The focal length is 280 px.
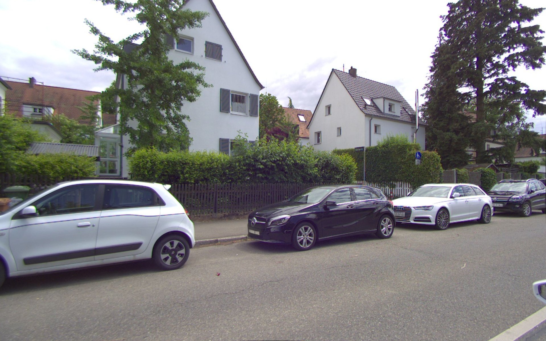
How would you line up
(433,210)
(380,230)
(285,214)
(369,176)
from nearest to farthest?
(285,214) < (380,230) < (433,210) < (369,176)

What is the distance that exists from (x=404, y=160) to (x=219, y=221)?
448 inches

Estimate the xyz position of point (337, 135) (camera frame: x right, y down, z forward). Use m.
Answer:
(6.13, -3.51, 27.62)

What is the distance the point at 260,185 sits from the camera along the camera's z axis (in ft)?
35.3

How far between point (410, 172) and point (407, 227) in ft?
24.7

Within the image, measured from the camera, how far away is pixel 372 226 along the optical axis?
7.54 m

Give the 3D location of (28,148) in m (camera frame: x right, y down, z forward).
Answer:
(-7.73, -0.72, 8.79)

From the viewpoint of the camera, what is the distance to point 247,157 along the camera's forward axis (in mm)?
10712

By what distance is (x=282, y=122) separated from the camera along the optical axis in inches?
1309

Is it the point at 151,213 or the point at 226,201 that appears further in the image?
the point at 226,201

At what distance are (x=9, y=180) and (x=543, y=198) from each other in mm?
21858

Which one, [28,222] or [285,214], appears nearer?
[28,222]

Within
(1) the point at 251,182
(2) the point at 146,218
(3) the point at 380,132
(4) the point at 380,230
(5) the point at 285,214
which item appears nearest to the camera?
(2) the point at 146,218

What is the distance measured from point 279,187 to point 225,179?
2091 mm

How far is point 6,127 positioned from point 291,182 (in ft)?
29.5

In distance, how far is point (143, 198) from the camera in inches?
189

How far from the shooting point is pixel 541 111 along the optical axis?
25391 millimetres

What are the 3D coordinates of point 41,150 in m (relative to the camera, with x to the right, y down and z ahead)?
(-6.86, -0.63, 8.24)

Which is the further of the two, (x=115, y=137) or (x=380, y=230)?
(x=115, y=137)

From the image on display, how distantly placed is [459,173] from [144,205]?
19.9 metres

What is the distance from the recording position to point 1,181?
7.52m

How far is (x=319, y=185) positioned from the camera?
11.9 m

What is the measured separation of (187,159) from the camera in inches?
373
